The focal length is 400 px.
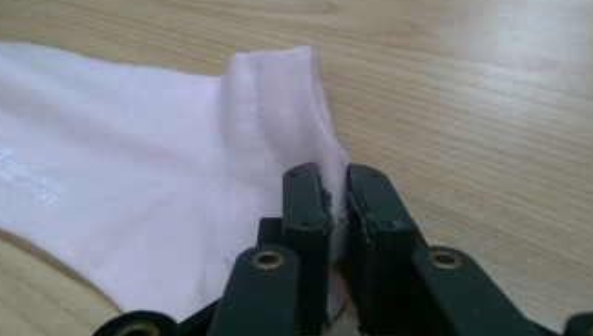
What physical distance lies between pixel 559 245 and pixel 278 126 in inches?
3.28

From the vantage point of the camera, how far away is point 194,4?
0.172m

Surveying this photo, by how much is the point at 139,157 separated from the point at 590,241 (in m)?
0.126

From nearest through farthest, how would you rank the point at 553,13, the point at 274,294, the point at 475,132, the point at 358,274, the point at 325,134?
1. the point at 274,294
2. the point at 358,274
3. the point at 325,134
4. the point at 475,132
5. the point at 553,13

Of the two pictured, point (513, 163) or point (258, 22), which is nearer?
point (513, 163)

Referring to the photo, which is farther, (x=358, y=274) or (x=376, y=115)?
(x=376, y=115)

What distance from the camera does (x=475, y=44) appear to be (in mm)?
151

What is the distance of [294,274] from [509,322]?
1.28 inches

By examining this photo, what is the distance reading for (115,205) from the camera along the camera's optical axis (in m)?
0.099

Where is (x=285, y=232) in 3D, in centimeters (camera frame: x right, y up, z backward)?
(-0.2, -1.2, -7.4)

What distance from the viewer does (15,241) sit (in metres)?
0.114

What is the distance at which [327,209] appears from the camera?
3.48 inches

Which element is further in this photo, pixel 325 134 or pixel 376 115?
pixel 376 115

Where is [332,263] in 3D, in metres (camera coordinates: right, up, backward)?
(0.008, -0.022, -0.090)

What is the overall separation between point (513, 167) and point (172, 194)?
0.100 m

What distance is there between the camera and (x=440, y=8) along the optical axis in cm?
16.3

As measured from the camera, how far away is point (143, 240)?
0.094 metres

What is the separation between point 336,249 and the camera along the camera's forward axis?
0.294 ft

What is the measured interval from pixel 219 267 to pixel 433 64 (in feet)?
0.349

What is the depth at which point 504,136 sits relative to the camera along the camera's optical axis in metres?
0.127

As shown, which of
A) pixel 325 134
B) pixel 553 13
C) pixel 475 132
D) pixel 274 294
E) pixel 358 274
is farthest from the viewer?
pixel 553 13

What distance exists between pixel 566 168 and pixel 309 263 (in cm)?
9.3

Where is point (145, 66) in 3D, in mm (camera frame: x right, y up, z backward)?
(-57, 38, -151)
